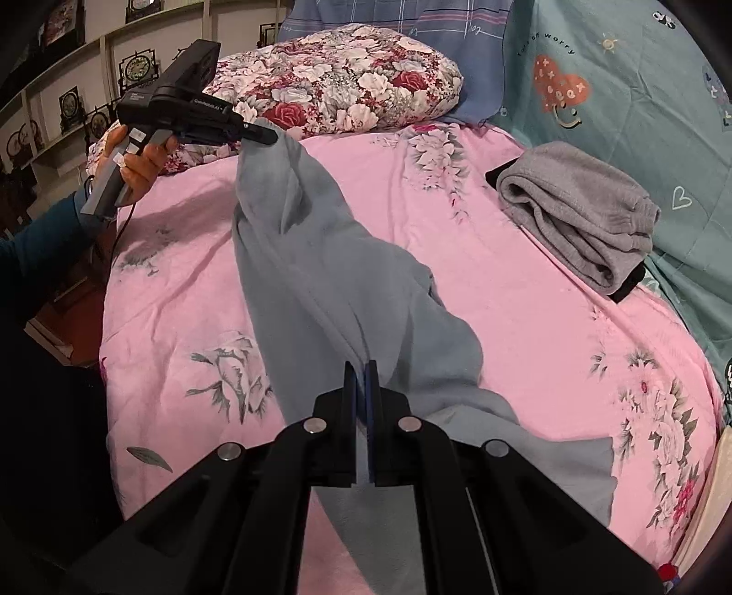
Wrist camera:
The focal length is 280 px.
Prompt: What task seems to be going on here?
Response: Someone seems to be using two grippers to handle and probably fold a grey cloth or garment on a bed.

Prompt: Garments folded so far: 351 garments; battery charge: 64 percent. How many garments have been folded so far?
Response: So far, 351 garments have been folded.

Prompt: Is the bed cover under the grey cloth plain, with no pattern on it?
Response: No, the bed cover has flowers and leaves printed on it.

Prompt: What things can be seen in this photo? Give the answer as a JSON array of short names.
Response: ["grey cloth", "folded grey garment", "pink floral bedsheet", "floral pillow", "teal fabric with a heart design", "blue fabric", "black gripper fingers", "hand-held gripper device", "person's hand", "shelves"]

Prompt: Can you tell me which is farther away, the red floral pillow at (339, 83) or the folded grey garment at (581, 211)?
Response: the red floral pillow

